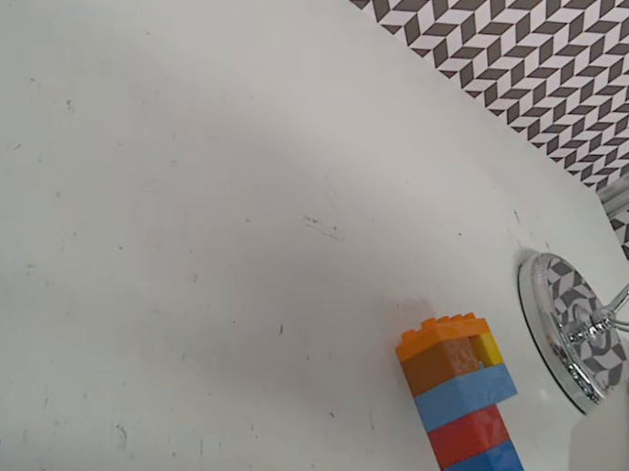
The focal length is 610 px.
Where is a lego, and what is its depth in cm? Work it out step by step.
Position in the image: (478, 389)
Opposite edges: (420, 413), (509, 377)
Span in pixels = √((509 - 420)² + (413 - 377)²) = 96 px
Real span ≈ 6.1 cm
Depth = focal length · real span / span in pixels = 610 · 6.1 / 96 = 38.8 cm
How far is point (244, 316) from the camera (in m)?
0.303
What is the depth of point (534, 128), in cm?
81.9
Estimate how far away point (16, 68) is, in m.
0.280
